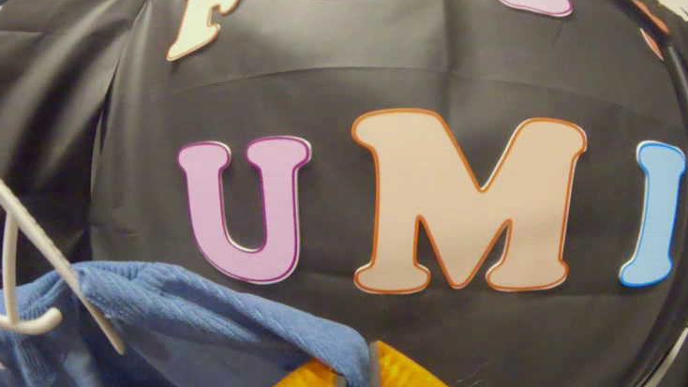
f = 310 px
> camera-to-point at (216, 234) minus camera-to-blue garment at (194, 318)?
My estimate is 15.4 inches.
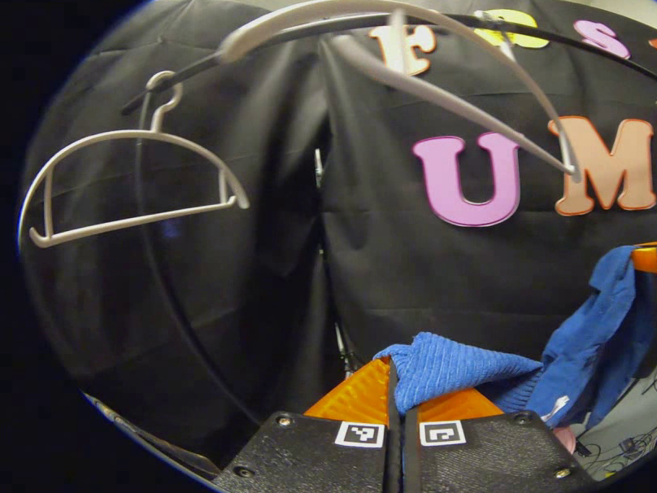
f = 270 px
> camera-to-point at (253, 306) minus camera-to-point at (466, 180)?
My estimate is 3.6 inches.
